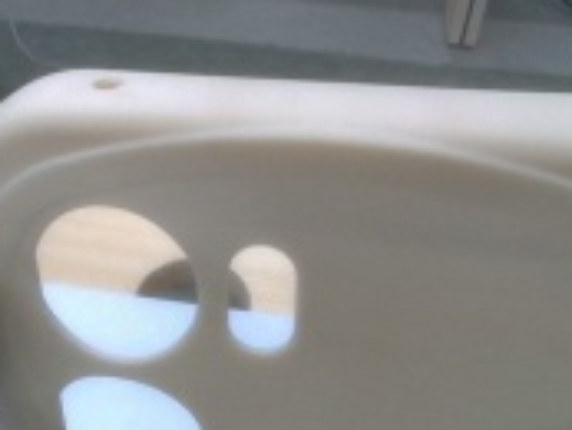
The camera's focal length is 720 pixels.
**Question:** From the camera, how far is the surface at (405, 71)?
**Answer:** approximately 156.4 centimeters

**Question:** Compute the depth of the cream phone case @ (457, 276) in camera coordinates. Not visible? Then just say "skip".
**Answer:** approximately 7.3 centimeters

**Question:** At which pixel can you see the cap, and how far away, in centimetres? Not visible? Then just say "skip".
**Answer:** skip

